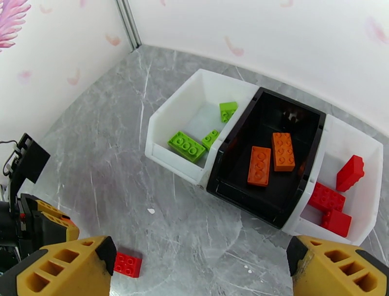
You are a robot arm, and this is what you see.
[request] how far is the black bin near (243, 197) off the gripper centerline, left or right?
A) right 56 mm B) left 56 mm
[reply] A
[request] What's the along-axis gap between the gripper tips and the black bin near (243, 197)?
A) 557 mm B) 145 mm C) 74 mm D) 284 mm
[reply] B
